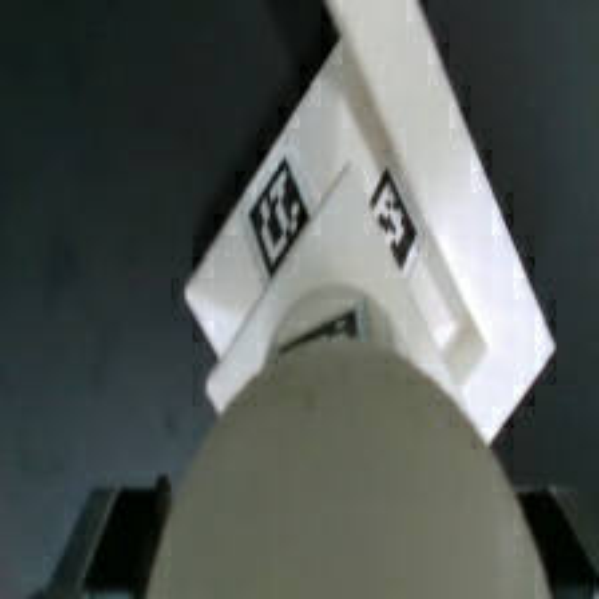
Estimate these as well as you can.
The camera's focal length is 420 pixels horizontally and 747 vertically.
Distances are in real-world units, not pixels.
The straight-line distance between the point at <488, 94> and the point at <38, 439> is 21.7cm.
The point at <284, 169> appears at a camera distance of 16.5cm.
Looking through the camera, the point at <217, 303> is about 17.4cm away.
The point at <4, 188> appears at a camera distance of 17.5cm.
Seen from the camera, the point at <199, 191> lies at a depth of 17.9cm.
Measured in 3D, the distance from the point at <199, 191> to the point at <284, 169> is 3.9cm.
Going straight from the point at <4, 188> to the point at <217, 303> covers 9.3cm.
